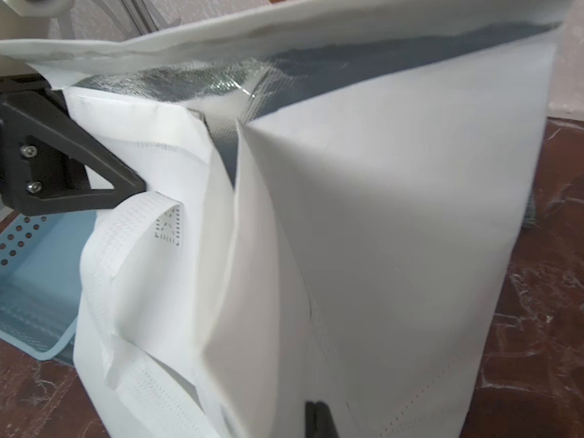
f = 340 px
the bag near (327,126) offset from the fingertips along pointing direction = 3.0 centimeters
